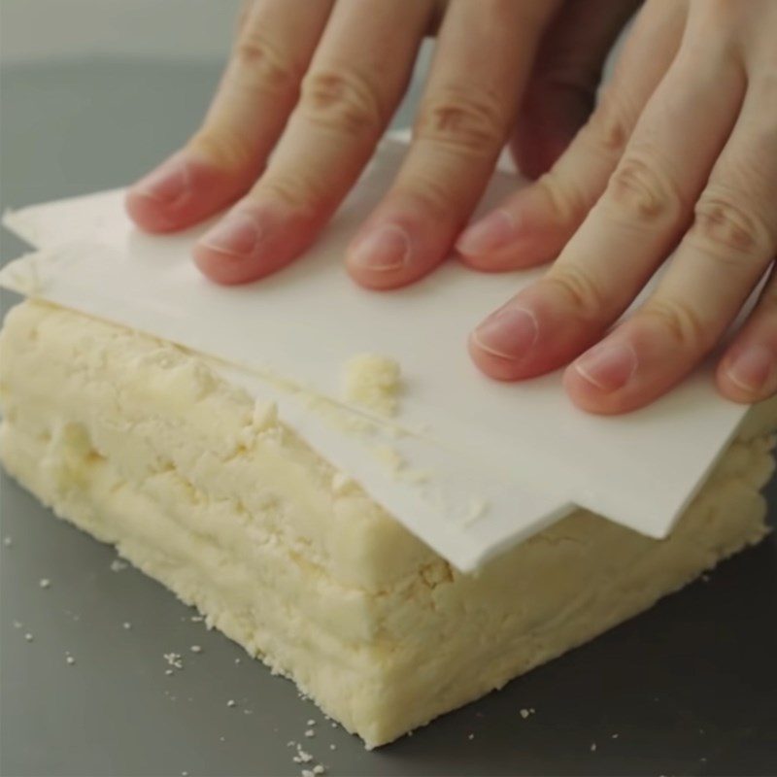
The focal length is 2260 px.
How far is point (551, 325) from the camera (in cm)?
42.2
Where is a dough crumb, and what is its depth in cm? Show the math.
Pixel: (373, 383)
Edge pixels: (351, 357), (396, 411)
Span in pixels = √((396 - 351)² + (411 - 357)²) = 70 px
Real span ≈ 1.3 cm
Depth = focal length · real span / span in pixels = 2260 · 1.3 / 70 = 42.0 cm
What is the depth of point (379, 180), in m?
0.495
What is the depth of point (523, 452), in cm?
40.4
